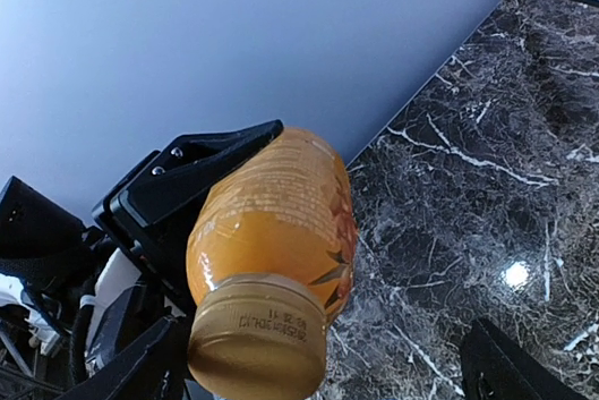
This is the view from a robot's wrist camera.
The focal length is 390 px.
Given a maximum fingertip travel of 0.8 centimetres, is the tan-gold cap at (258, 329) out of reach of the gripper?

yes

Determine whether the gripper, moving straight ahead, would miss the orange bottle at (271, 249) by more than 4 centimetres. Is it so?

no

